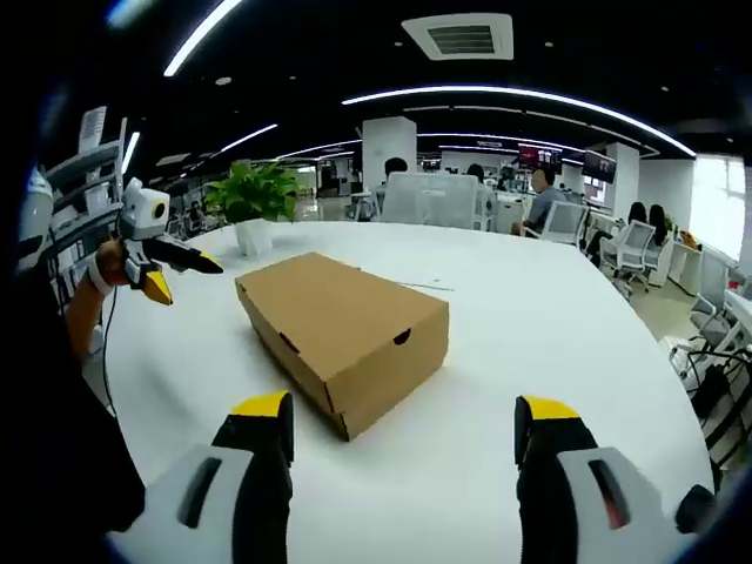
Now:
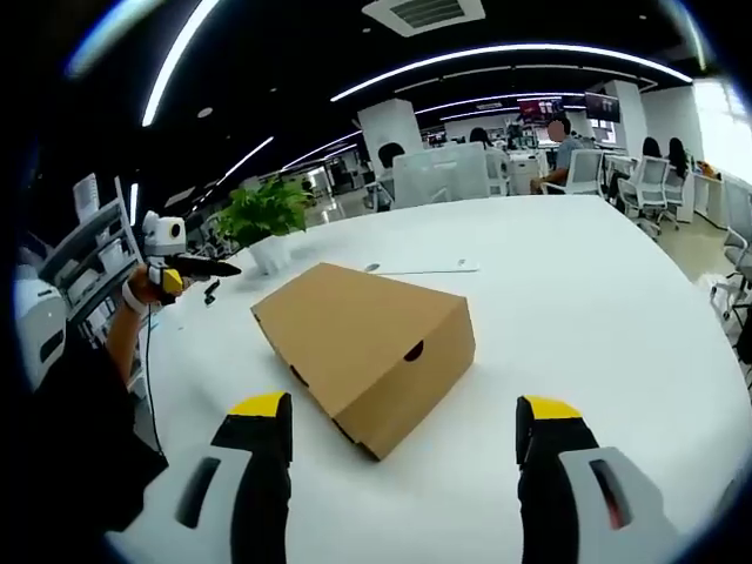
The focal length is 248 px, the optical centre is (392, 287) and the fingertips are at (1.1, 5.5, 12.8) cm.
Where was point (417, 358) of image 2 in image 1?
[403, 344]
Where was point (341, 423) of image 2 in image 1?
[329, 389]
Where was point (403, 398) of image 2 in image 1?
[383, 380]
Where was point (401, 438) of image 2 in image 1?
[373, 421]
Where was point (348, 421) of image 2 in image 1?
[334, 389]
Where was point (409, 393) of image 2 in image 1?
[389, 375]
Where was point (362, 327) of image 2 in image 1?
[354, 310]
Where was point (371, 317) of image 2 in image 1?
[363, 304]
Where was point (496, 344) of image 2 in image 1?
[464, 354]
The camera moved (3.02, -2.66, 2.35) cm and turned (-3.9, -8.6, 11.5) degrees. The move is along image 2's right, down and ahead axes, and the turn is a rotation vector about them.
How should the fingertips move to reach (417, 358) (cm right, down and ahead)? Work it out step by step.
Match in image 1: (403, 344)
Lens distortion: small
Corrected for the turn = (403, 344) rotated by (3.9, 8.6, -11.5) degrees = (450, 320)
Shift in y = 320 - 358 = -38 px
Pixels from centre = 320 - 287 = 33 px
Depth = (focal length * move down - pixels from centre * move ahead) / shift = (248 * (-2.66) - 33 * 2.35) / (-38) = (-659.68 - 77.55) / (-38) = -737.23 / (-38) = 19.4 cm
Right of the camera: about 2.0 cm
Down from the camera: about 5.8 cm
Offset = (right, down, depth) - fingertips = (2.0, 5.8, 19.4) - (1.1, 5.5, 12.8) = (0.9, 0.3, 6.6) cm
Would closing now pinch that exact spot? no
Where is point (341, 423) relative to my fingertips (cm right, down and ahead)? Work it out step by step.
Match in image 1: (329, 389)
Lens distortion: too large to triangulate
Depth by eye: about 15.0 cm
Right of the camera: about -3.5 cm
Down from the camera: about 9.4 cm
Offset = (right, down, depth) - fingertips = (-3.5, 9.4, 15.0) - (1.1, 5.5, 12.8) = (-4.6, 3.9, 2.2) cm
Would closing now pinch that exact spot? no
